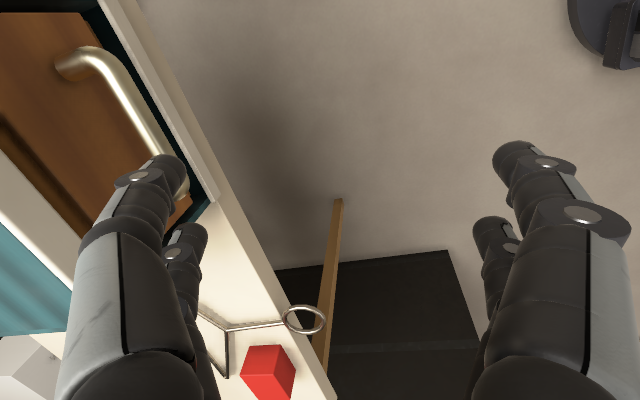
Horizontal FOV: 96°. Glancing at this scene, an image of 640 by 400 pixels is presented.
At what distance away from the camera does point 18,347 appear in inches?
38.66

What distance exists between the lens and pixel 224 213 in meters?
0.350

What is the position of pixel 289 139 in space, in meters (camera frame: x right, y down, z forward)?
(-0.118, -0.233, 1.123)

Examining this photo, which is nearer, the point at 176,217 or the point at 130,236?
the point at 130,236

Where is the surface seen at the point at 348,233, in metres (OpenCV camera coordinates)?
(0.131, 0.154, 1.335)

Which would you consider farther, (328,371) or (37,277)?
(328,371)

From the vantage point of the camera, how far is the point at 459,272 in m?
1.377

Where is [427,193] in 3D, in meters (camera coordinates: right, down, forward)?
(0.433, -0.026, 1.173)

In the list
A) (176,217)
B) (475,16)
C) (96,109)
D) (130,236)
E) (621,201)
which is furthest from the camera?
(621,201)

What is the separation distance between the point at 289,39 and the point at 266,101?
8.67 inches

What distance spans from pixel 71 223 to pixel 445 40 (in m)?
1.014

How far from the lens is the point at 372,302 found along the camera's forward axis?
46.74 inches

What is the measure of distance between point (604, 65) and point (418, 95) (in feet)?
1.564

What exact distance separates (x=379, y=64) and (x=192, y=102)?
27.21 inches

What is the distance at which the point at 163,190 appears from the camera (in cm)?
10.4

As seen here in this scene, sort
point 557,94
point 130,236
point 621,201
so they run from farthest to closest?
point 621,201, point 557,94, point 130,236

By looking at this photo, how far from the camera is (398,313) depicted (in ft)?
3.648

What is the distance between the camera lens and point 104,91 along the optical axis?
221 millimetres

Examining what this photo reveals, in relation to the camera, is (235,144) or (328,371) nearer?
(328,371)

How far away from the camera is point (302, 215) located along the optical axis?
4.308 ft

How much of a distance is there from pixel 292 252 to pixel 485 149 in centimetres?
94.3

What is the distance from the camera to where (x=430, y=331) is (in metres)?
1.018

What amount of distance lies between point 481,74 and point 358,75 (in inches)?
15.21
